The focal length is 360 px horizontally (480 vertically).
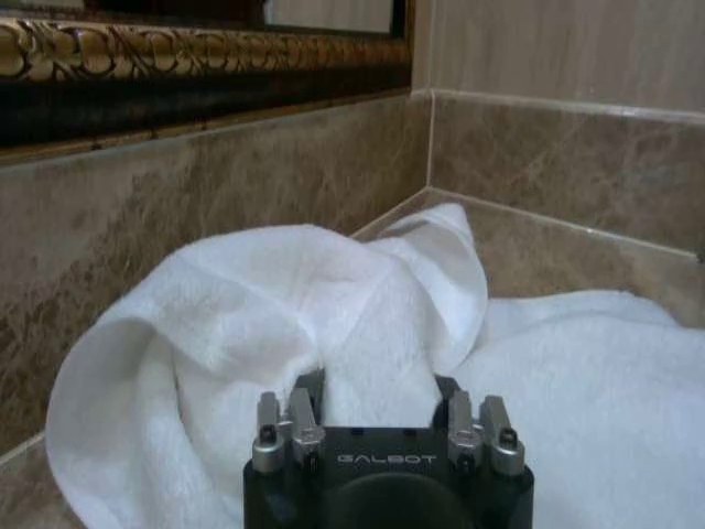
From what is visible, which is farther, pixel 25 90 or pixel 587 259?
pixel 587 259

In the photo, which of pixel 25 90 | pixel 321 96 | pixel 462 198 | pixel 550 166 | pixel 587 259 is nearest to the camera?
pixel 25 90

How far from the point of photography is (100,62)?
210mm

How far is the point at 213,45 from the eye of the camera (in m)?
0.260

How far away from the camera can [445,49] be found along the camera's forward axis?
1.831ft

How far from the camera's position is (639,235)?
45.0 cm

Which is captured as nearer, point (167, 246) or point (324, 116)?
point (167, 246)

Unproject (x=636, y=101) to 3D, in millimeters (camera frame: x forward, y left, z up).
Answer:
(436, -344, 153)

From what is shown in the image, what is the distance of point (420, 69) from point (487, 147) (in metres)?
0.137

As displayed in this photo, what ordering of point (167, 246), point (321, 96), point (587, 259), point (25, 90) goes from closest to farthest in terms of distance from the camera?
point (25, 90) < point (167, 246) < point (321, 96) < point (587, 259)

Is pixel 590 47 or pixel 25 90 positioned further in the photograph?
pixel 590 47

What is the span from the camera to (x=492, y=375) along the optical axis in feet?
0.746

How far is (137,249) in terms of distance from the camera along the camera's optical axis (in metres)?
0.263

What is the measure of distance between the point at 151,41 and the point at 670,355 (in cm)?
35.8

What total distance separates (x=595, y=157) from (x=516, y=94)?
0.410 feet

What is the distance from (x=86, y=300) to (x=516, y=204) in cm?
51.8

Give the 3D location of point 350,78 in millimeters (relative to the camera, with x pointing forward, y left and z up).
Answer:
(396, 6, 157)

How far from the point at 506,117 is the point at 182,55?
0.435 metres

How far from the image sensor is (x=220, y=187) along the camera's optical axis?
306 millimetres

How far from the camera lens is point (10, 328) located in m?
0.215

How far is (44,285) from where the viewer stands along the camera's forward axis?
22.3cm

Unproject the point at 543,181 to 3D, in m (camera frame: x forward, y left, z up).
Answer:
(0.502, -0.264, 0.092)

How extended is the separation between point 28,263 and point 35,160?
0.047 meters
